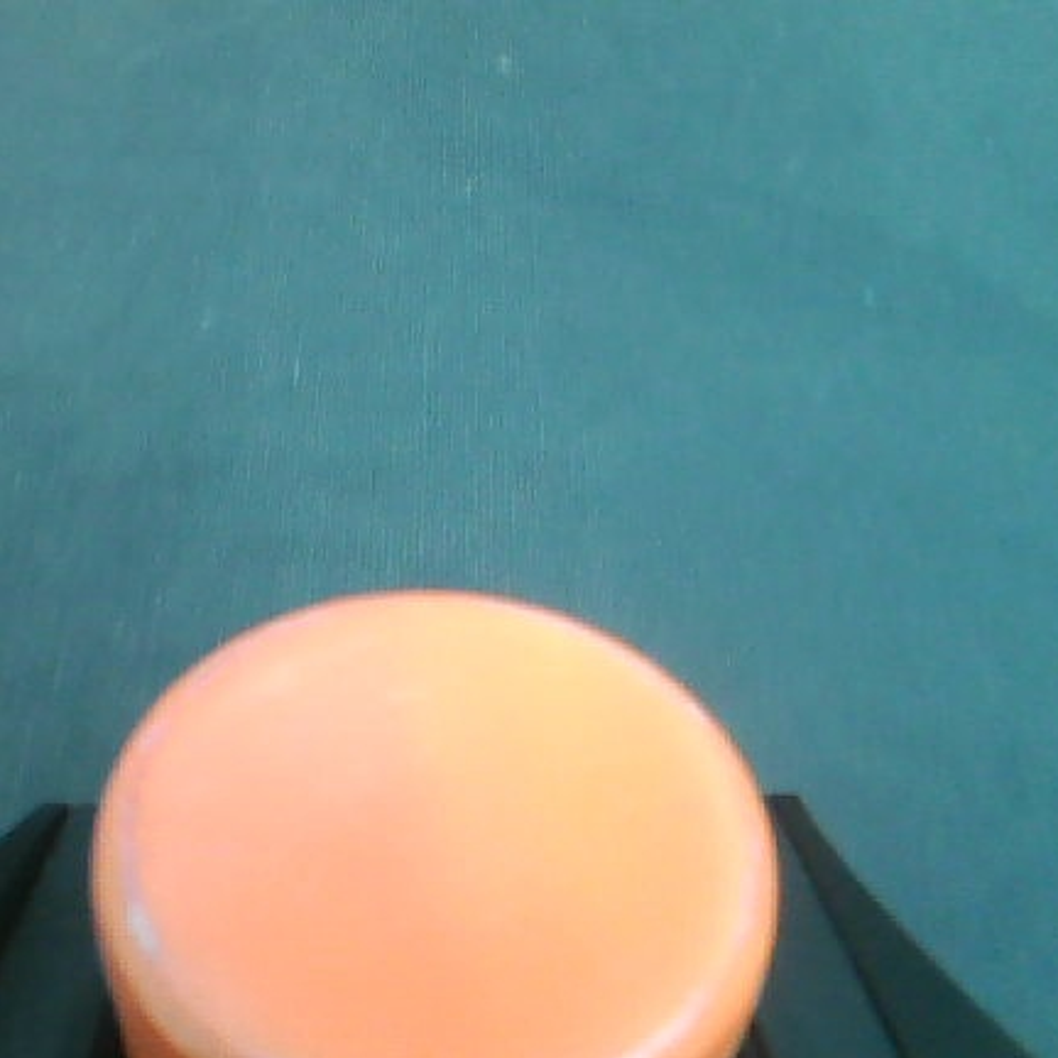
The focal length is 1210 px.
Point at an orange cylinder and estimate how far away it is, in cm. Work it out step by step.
Pixel: (434, 858)
Edges: (94, 884), (775, 884)
Apparent span = 775 - 94 = 681 px
Real span ≈ 4.3 cm
Distance = focal length · real span / apparent span = 1210 · 4.3 / 681 = 7.6 cm
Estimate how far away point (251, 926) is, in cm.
7.3
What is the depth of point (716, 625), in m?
0.362
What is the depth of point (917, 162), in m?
0.478
